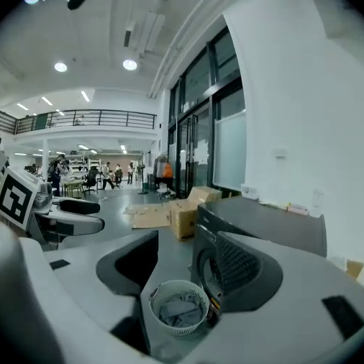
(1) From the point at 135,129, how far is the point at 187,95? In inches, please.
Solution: About 99.4 inches, straight-line.
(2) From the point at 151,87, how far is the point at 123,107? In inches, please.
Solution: About 59.8 inches, straight-line.
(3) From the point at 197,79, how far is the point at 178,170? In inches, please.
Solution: About 108.8 inches, straight-line.
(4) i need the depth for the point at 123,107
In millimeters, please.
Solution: 3905 millimeters or so.
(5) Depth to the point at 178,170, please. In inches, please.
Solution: Looks like 134.5 inches.
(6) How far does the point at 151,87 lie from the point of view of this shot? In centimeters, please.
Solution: Roughly 378.9 centimeters from the viewpoint.
